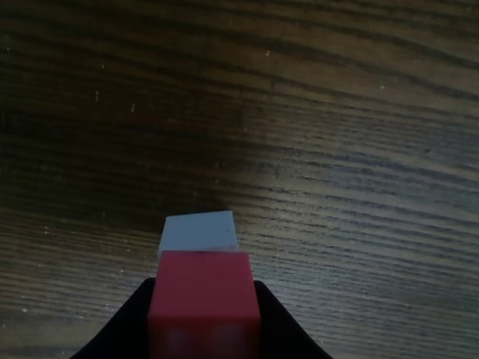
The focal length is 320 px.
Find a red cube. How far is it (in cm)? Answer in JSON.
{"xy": [203, 310], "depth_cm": 7.6}
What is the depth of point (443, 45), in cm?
10.7
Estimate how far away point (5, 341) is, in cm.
14.6
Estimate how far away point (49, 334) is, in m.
0.144
